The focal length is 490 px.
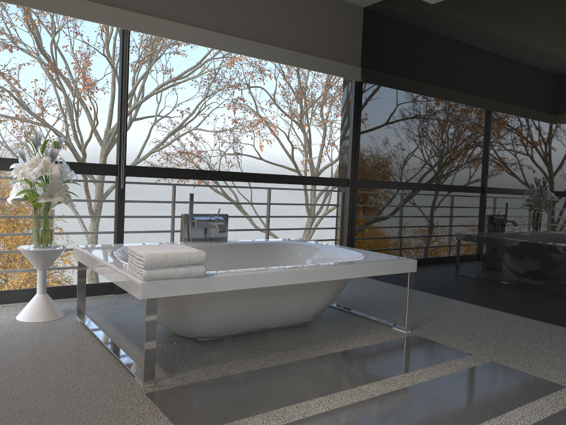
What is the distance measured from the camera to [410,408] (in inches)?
86.9

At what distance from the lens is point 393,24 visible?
5134mm

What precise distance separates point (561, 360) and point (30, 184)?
3.54 metres

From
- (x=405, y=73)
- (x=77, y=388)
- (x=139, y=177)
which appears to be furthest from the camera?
(x=139, y=177)

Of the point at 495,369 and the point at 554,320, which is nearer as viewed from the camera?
the point at 495,369

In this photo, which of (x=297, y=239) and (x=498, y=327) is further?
(x=297, y=239)

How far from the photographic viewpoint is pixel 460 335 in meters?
3.39

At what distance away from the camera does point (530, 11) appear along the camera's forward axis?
395 cm

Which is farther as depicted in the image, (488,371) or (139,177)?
(139,177)

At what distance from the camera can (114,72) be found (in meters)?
16.9

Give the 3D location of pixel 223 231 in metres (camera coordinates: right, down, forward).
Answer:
(-0.45, 0.18, 3.75)

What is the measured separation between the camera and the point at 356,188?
5.56 metres

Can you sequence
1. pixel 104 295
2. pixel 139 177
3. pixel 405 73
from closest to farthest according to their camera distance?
pixel 104 295 < pixel 405 73 < pixel 139 177

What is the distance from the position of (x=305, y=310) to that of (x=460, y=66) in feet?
9.00

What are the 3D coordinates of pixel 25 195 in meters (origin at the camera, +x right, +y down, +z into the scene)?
(-1.73, -0.08, 3.28)

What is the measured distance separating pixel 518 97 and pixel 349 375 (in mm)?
2794

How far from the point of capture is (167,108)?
5920 millimetres

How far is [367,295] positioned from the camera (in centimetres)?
452

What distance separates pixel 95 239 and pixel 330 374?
15.1 metres

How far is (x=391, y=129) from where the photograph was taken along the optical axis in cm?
514

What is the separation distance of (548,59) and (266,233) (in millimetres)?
5318

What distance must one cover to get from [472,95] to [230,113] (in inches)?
123

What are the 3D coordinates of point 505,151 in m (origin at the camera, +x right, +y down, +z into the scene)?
(1.87, -0.47, 4.11)
